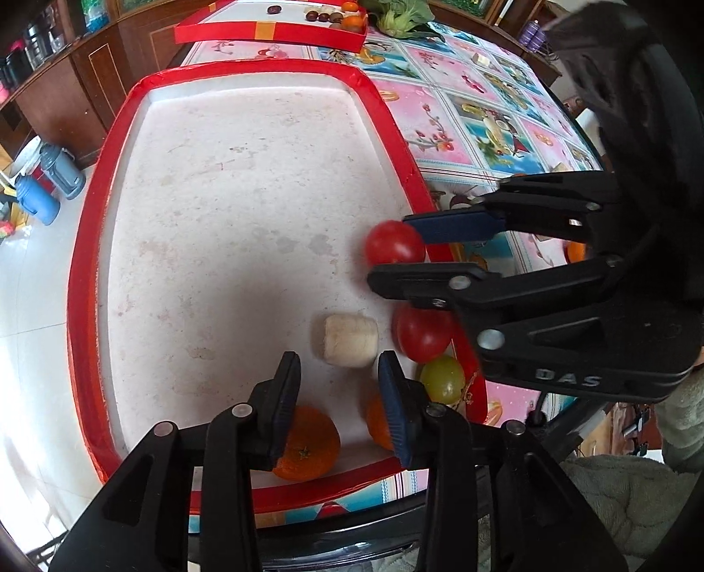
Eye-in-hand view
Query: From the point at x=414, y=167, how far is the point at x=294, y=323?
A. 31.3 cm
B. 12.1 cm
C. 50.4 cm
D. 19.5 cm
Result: B. 12.1 cm
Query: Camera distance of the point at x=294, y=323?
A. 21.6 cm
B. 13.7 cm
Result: B. 13.7 cm
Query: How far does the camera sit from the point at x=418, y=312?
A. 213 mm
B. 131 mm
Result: B. 131 mm
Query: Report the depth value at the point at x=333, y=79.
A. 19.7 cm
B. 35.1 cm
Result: A. 19.7 cm
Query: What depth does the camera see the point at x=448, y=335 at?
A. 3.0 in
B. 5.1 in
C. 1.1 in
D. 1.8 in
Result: B. 5.1 in
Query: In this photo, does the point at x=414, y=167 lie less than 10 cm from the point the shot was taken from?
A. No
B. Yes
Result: A. No
